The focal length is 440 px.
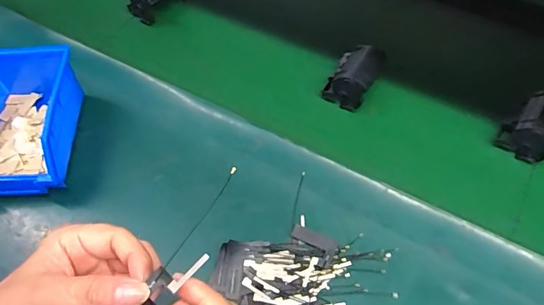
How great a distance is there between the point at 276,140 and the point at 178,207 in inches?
4.75

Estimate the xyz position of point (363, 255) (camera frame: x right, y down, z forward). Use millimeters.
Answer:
(82, 93, 403)

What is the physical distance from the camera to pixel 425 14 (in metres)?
0.595

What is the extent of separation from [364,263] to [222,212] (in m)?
0.143

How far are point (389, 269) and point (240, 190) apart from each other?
159 millimetres

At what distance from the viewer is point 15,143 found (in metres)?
0.448

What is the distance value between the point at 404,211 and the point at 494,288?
0.095 meters

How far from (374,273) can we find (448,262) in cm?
6.7

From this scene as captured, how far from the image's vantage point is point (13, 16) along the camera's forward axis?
567 millimetres

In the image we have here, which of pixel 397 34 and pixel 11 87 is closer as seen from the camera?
pixel 11 87

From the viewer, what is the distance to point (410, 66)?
61.0cm

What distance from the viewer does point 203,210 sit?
0.440m

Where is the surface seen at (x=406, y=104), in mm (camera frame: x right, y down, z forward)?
(148, -53, 491)

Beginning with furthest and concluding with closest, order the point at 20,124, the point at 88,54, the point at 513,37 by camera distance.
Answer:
1. the point at 513,37
2. the point at 88,54
3. the point at 20,124

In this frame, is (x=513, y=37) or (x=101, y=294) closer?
(x=101, y=294)

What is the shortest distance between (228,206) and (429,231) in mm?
191

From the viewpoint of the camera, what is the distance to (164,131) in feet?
1.537

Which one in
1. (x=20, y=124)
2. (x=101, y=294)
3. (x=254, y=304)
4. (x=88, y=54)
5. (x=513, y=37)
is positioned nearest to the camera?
(x=101, y=294)

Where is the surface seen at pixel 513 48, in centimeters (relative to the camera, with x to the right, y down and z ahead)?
(30.6, -13.3, 57.3)

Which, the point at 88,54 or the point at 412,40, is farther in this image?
the point at 412,40

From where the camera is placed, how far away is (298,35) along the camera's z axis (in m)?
0.631

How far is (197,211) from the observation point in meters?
0.439

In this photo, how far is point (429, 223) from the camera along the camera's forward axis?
413 mm
